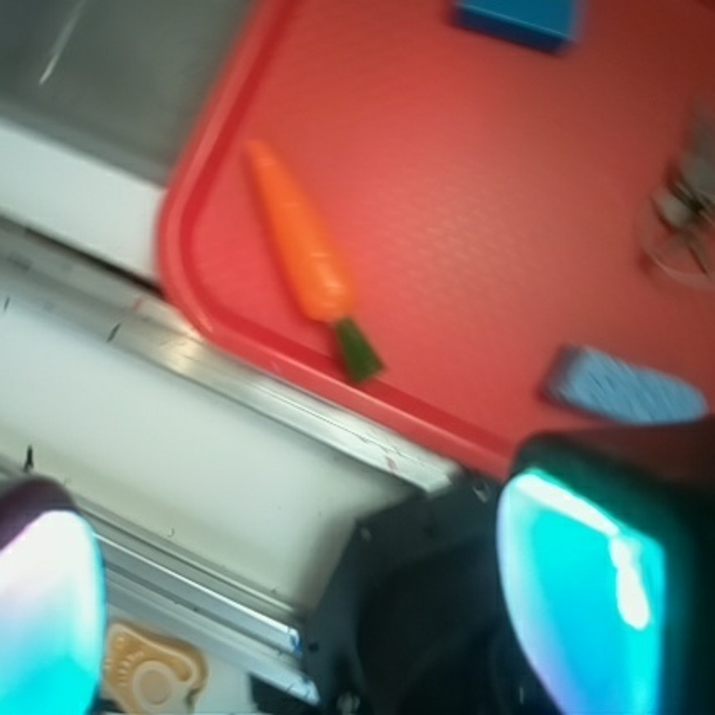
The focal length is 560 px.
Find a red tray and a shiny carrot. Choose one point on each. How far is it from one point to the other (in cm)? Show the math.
Red tray: at (478, 169), depth ≈ 28.0 cm
Shiny carrot: at (313, 268), depth ≈ 25.5 cm
Difference across the image ≈ 9.9 cm
Depth difference = 28.0 - 25.5 = 2.5 cm
Straight-line distance = sqrt(difference across the image^2 + depth difference^2) = sqrt(9.9^2 + 2.5^2) = 10.2 cm
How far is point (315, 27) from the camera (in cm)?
28.4
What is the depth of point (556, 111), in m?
0.28
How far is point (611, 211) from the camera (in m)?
0.28
